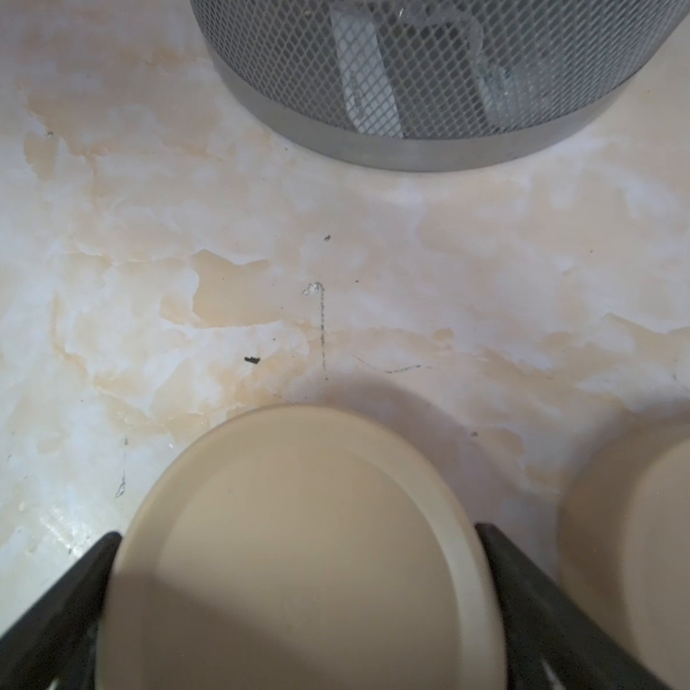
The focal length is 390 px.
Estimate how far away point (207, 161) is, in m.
0.171
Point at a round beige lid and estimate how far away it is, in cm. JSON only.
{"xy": [302, 568], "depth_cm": 7.5}
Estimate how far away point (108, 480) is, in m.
0.131
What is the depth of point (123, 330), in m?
0.148
